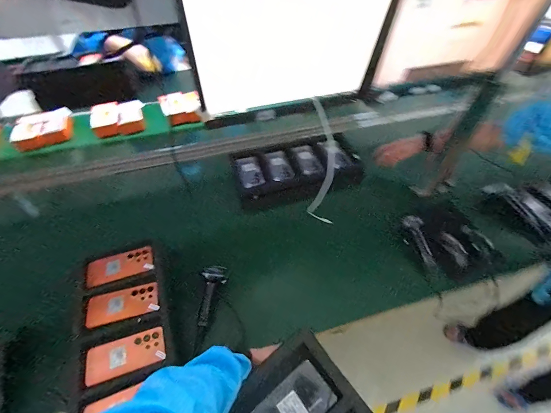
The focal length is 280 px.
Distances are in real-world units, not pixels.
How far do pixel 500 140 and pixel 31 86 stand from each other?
211.7 centimetres

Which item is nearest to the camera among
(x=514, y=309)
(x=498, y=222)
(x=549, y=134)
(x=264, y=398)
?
(x=264, y=398)

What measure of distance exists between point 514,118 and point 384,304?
670 millimetres

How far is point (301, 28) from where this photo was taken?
1.640ft

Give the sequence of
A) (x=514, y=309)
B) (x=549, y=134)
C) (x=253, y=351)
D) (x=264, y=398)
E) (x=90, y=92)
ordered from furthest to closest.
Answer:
(x=90, y=92), (x=514, y=309), (x=549, y=134), (x=253, y=351), (x=264, y=398)

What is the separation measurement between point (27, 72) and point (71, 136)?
1.537ft

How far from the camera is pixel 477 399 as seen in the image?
1.236m

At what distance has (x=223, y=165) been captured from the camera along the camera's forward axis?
3.646ft

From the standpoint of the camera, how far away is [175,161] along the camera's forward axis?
116.1 cm

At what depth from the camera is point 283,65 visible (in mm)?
552

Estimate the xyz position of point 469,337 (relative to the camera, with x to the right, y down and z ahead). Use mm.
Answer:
(917, 620, 1303)

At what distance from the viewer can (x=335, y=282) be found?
92.9 cm

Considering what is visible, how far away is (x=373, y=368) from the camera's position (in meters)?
1.311

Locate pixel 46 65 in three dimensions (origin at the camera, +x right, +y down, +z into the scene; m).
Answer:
(-1.177, -0.724, 1.421)

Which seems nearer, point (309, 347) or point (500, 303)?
point (309, 347)

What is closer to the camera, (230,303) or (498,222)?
(230,303)

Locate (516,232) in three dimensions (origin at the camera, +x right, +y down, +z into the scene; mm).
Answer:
(845, 93, 970)

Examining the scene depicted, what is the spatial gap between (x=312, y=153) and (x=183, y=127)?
629 millimetres

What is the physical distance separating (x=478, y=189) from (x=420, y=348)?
813 mm

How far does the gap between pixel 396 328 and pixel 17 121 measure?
2.122 metres

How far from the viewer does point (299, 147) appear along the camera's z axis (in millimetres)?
1180

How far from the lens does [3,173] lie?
1183mm

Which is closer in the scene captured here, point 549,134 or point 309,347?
point 309,347
